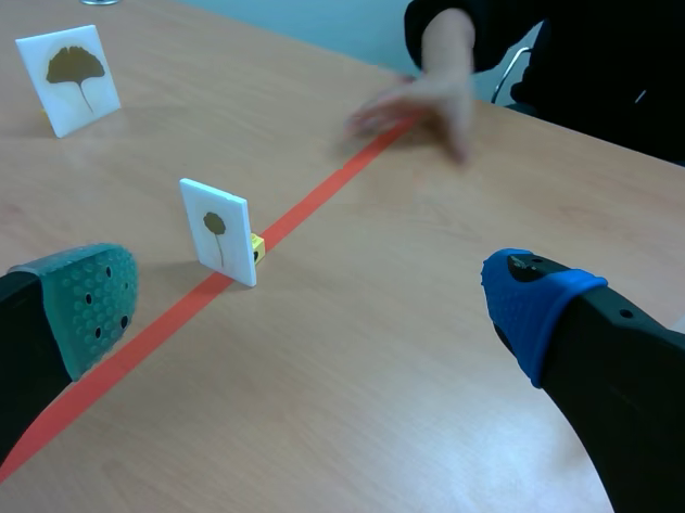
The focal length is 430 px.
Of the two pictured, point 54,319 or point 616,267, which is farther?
point 616,267

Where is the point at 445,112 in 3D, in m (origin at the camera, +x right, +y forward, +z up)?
(0.119, 0.487, 0.167)

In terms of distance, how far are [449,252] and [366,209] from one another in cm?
9.4

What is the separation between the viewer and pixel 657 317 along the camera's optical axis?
0.351 meters

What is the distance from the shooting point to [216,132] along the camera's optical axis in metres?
0.509

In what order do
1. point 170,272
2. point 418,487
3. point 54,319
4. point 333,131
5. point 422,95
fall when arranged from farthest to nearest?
point 333,131, point 422,95, point 170,272, point 418,487, point 54,319

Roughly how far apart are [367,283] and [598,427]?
0.940 ft

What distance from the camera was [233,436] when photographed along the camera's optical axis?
274 millimetres

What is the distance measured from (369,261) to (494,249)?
0.121 metres

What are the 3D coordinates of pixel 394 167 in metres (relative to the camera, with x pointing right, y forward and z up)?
(0.059, 0.478, 0.100)

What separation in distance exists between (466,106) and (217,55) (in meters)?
0.401

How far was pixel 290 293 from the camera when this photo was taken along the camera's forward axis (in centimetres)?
35.3

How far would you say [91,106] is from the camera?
0.501 meters

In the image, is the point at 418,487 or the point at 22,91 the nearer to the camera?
the point at 418,487

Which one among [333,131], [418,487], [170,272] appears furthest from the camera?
[333,131]

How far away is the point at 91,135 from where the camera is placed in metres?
0.497

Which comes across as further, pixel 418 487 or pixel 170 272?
pixel 170 272

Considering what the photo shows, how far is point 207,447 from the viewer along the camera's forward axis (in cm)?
26.9

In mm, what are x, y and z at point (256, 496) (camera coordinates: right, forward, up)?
(-51, 251, -142)

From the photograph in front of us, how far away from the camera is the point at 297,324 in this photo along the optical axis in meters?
0.333

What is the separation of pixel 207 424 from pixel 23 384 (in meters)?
0.215

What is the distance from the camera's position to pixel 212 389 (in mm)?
294

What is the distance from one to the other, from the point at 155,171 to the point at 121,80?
0.763 ft
